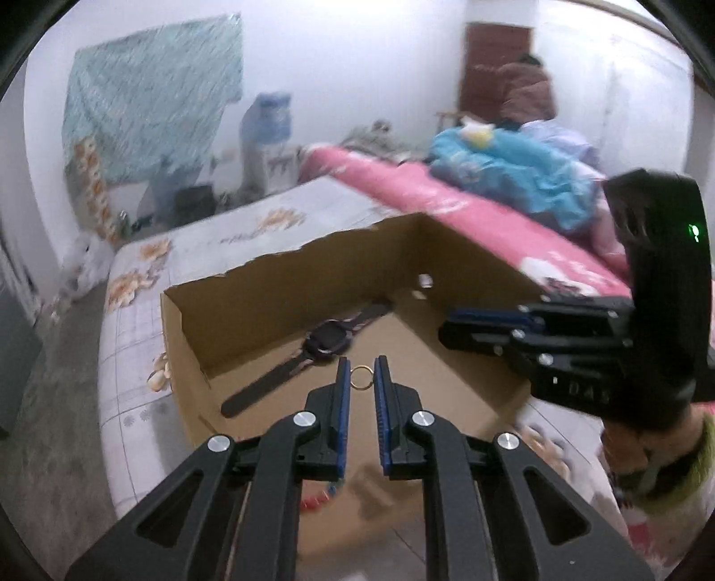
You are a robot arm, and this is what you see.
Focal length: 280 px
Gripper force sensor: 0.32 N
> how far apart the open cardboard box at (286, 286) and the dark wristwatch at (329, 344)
It comes to 73 millimeters.
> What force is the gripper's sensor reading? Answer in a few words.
0.32 N
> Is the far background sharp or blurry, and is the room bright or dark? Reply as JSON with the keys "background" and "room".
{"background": "blurry", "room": "bright"}
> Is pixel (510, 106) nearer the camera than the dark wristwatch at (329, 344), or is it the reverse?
the dark wristwatch at (329, 344)
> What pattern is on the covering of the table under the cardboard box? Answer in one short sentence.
It is white with thin grid lines and orange-brown flowers.
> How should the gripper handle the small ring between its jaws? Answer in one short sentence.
Close the jaws gently and keep a steady, light grip so the thin ring doesn't bend or slip out.
